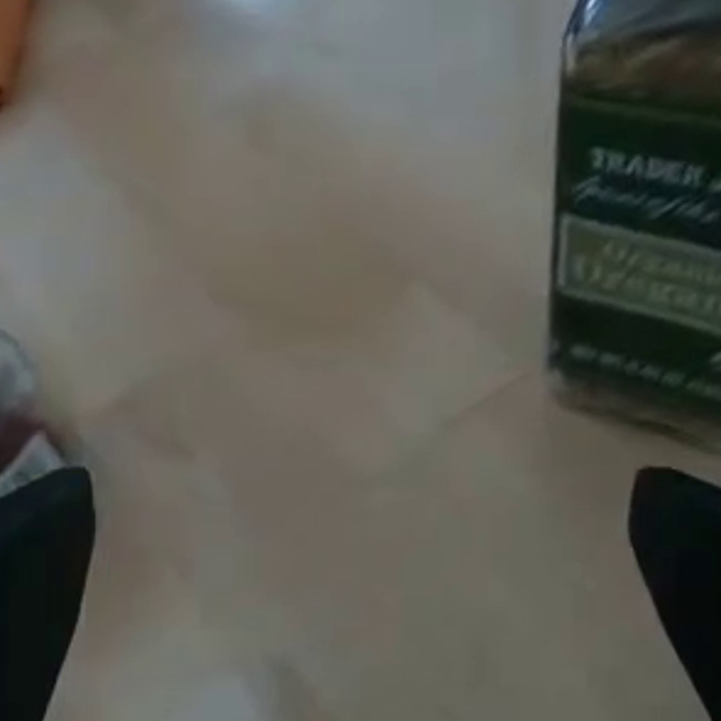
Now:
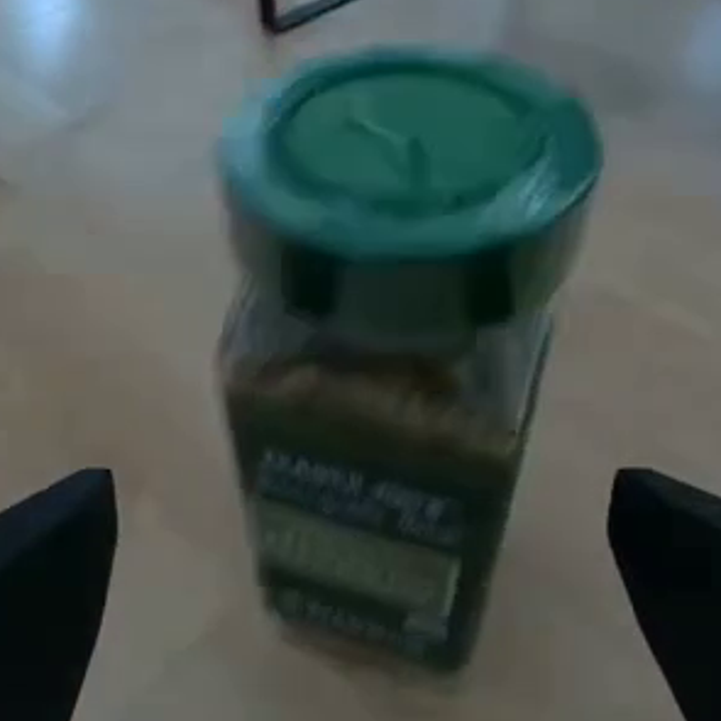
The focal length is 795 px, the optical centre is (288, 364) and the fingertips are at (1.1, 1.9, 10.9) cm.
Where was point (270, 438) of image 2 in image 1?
[602, 138]
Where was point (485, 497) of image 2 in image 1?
out of view
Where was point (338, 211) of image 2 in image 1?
out of view
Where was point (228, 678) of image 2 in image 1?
[503, 438]
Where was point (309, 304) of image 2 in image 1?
out of view
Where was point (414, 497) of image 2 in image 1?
out of view
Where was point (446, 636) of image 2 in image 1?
out of view
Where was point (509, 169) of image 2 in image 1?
out of view
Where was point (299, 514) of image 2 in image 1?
[616, 233]
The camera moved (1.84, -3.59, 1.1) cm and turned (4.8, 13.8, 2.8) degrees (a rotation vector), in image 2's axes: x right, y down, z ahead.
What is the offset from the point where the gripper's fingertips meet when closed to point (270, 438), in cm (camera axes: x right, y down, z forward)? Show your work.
In image 1: (602, 138)
Lens distortion: small
With the camera's turn undone = (602, 138) rotated by (-4.8, -13.8, -2.8) degrees = (384, 211)
Disparity in y = 211 - 438 = -227 px
Pixels from centre = 211 - 364 = -153 px
Depth = (focal length * move down - pixels from centre * move ahead) / disparity = (795 * (-3.59) - (-153) * 1.1) / (-227) = (-2854.05 - (-168.3)) / (-227) = -2685.75 / (-227) = 11.8 cm
Right of the camera = (x - centre x) * depth / focal length = (270 - 288) * 11.8 / 795 = -0.3 cm
Down from the camera = (y - centre y) * depth / focal length = (438 - 364) * 11.8 / 795 = 1.1 cm
From the fingertips = (right, down, depth) - fingertips = (-0.3, 1.1, 11.8) - (1.1, 1.9, 10.9) = (-1.4, -0.8, 0.9) cm
Is that point where the fingertips would close? maybe
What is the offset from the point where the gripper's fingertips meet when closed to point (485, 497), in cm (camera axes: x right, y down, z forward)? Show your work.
In image 1: out of view, so can't triangulate
Estimated depth: about 10.5 cm
Right of the camera = (x - centre x) * depth / focal length = (485 - 288) * 10.5 / 795 = 2.6 cm
Down from the camera = (y - centre y) * depth / focal length = (497 - 364) * 10.5 / 795 = 1.8 cm
From the fingertips = (right, down, depth) - fingertips = (2.6, 1.8, 10.5) - (1.1, 1.9, 10.9) = (1.5, -0.1, -0.4) cm
Is that point where the fingertips would close? yes
